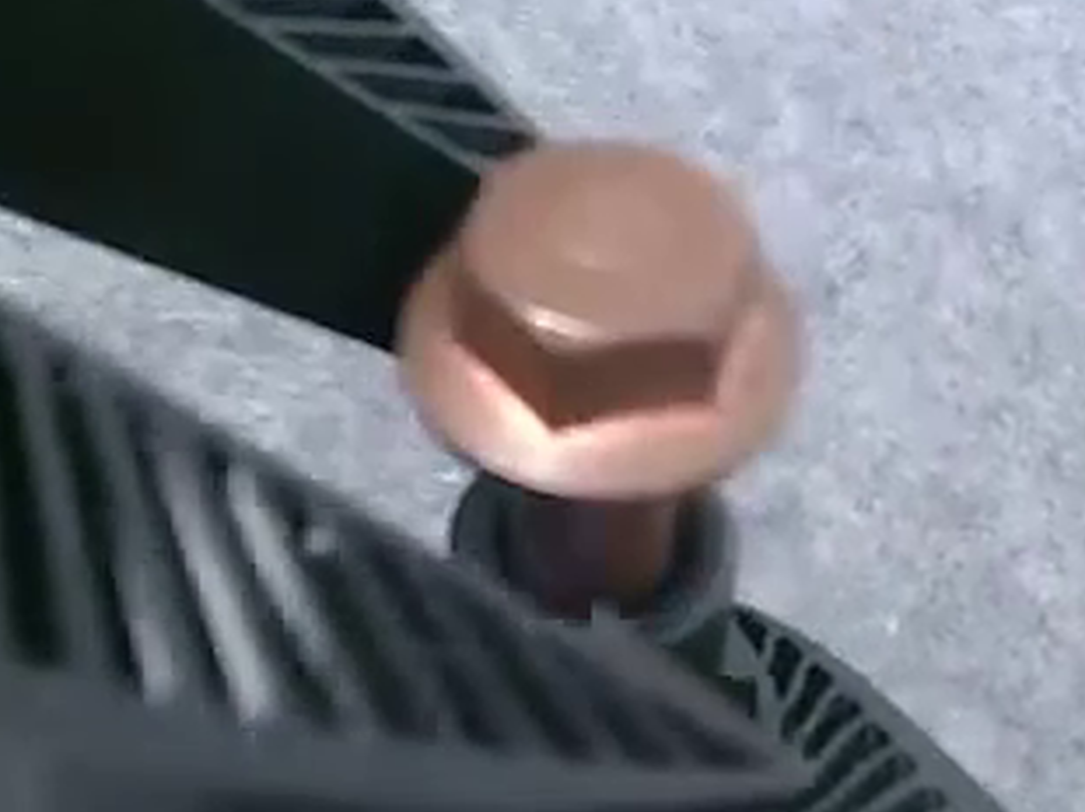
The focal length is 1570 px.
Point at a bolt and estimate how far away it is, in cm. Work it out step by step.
Location: (596, 341)
Opposite edges: (501, 476), (722, 183)
Span in pixels = √((722 − 501)² + (476 − 183)²) = 367 px
Physical span ≈ 1.9 cm
Distance from the camera = focal length × physical span ÷ span in pixels = 1570 × 1.9 ÷ 367 = 8.1 cm
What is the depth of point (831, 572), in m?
0.278
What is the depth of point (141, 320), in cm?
27.0
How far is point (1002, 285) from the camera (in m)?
0.334
